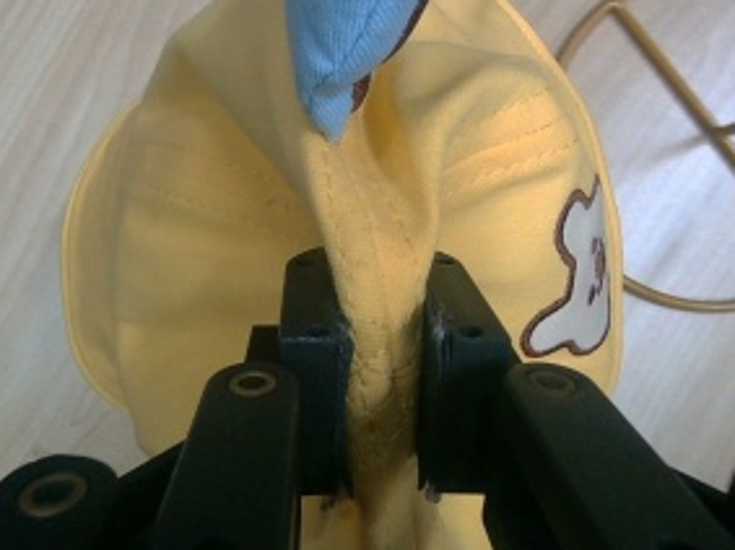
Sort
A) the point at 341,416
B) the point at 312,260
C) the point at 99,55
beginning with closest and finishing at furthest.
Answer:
1. the point at 341,416
2. the point at 312,260
3. the point at 99,55

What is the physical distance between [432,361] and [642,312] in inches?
8.75

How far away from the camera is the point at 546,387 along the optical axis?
75mm

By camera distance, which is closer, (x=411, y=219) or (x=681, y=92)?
(x=411, y=219)

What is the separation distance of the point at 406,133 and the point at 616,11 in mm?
212

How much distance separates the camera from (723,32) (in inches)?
10.69

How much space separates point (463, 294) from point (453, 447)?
0.080ft

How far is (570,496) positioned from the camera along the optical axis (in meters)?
0.057

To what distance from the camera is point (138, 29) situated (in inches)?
10.46

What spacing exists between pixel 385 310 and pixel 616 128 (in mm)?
226

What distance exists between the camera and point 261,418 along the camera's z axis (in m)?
0.066

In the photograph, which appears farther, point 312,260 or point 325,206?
point 312,260

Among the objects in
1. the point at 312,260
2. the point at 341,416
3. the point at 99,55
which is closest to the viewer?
the point at 341,416

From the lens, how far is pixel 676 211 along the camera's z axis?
0.272m

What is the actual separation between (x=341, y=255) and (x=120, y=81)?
0.231 m

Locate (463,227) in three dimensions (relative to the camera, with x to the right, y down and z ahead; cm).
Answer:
(2.2, -1.1, 13.4)

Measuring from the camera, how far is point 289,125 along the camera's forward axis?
0.095 m

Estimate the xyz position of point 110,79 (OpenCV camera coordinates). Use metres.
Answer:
(-0.126, -0.096, 0.266)

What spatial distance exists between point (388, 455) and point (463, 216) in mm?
64

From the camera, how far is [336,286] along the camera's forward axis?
0.089 meters

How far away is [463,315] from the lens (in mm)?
87

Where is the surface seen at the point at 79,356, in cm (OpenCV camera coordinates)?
(-13.9, 4.0, 26.0)

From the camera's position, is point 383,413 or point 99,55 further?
point 99,55
